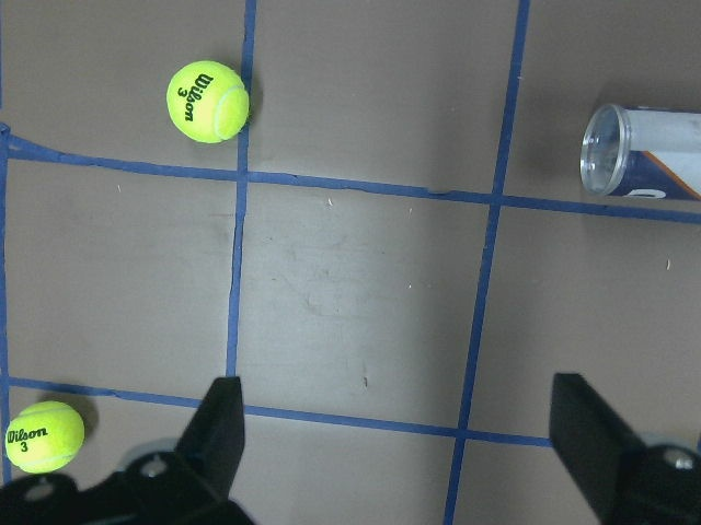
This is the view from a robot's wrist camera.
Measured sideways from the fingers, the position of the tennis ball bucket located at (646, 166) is 20.3 centimetres right.
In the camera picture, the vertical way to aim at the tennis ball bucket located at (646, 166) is up.
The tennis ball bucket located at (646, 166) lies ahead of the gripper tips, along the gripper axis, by 25.6 centimetres.
